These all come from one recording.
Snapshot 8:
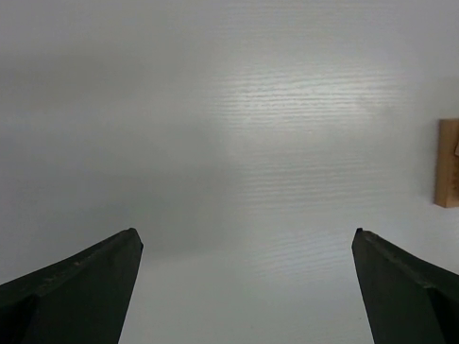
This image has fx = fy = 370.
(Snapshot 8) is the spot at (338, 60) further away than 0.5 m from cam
no
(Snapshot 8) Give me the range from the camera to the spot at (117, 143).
about 0.268 m
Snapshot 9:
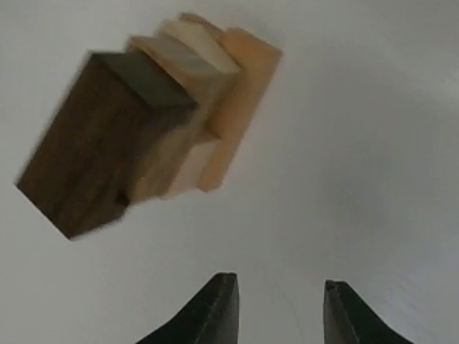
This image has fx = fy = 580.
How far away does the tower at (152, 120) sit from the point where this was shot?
about 0.189 m
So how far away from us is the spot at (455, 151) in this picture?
about 0.237 m
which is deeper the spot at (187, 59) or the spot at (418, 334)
the spot at (418, 334)
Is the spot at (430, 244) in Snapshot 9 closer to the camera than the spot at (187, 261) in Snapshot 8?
yes
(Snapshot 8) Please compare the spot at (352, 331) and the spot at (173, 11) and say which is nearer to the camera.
the spot at (173, 11)
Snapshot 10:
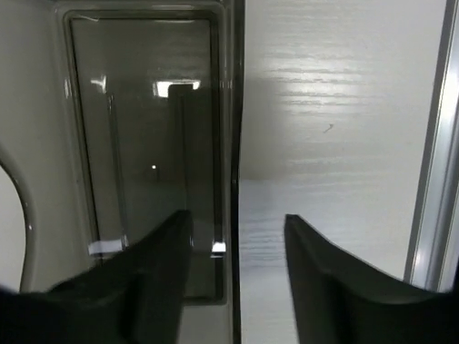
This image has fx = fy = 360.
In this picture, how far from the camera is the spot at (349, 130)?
about 0.162 m
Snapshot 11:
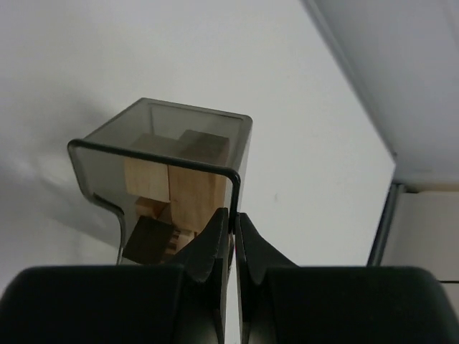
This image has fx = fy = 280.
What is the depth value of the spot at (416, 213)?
about 0.764 m
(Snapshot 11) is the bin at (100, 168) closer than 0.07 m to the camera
no
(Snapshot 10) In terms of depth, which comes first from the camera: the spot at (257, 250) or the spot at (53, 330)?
the spot at (53, 330)
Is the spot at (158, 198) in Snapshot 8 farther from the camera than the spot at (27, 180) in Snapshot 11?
yes
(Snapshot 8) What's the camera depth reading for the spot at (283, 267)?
about 0.303 m
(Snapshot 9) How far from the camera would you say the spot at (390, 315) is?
about 0.261 m
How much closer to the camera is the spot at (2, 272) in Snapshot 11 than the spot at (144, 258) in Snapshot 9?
0.114 m
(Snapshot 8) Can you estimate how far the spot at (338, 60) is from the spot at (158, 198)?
about 0.170 m
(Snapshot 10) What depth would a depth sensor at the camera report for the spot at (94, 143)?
about 0.163 m
